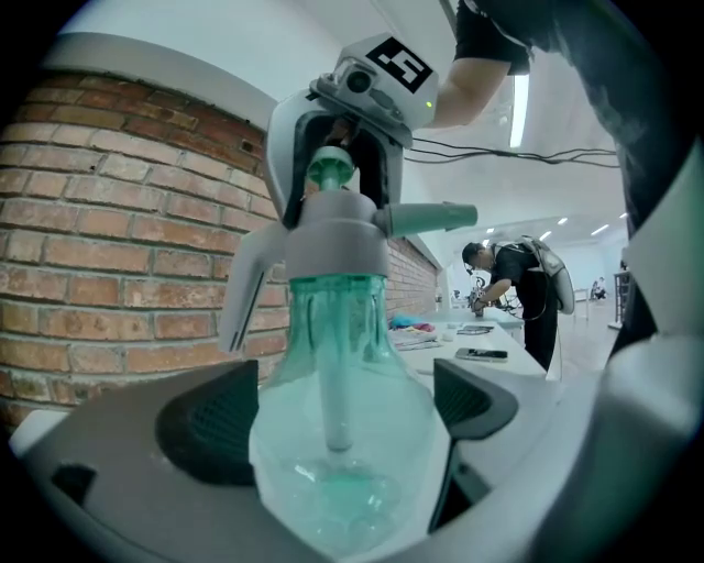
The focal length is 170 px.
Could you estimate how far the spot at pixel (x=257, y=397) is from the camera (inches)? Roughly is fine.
3 inches
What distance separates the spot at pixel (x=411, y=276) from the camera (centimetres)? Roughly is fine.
144 centimetres
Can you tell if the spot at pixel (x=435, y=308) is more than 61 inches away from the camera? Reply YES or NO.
YES
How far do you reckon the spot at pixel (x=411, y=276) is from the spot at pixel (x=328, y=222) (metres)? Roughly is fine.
1.47 metres
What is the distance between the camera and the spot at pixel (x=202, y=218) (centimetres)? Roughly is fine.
27 centimetres
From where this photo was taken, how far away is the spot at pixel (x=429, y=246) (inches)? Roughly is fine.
63 inches
